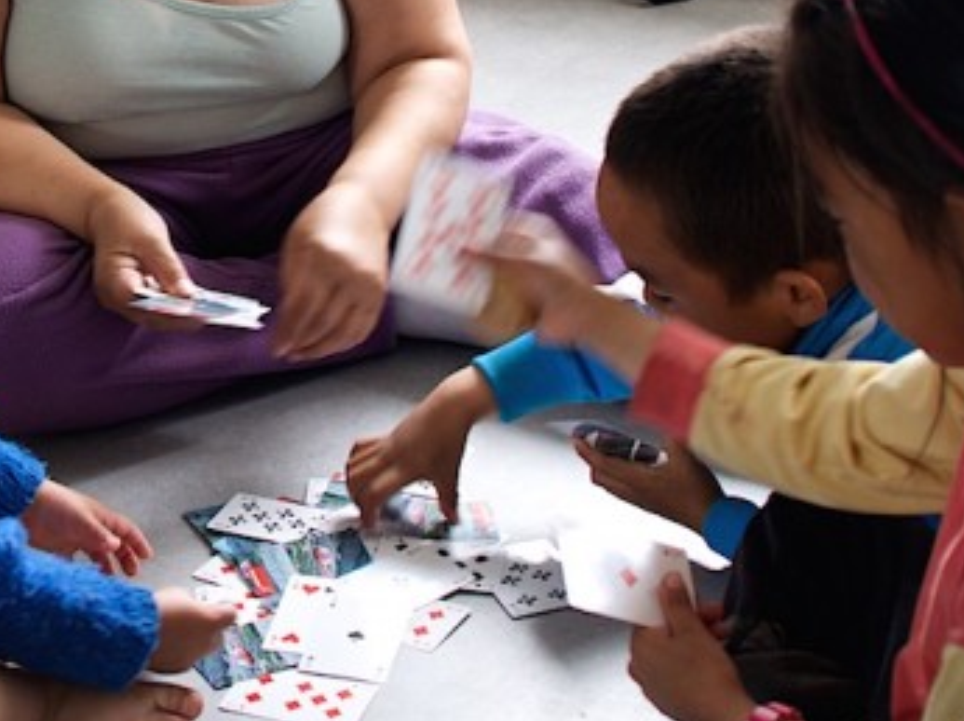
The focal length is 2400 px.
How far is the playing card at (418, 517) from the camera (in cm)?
206.6
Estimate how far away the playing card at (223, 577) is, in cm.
199.5
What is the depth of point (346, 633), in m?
1.898
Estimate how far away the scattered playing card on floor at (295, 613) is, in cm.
192.8
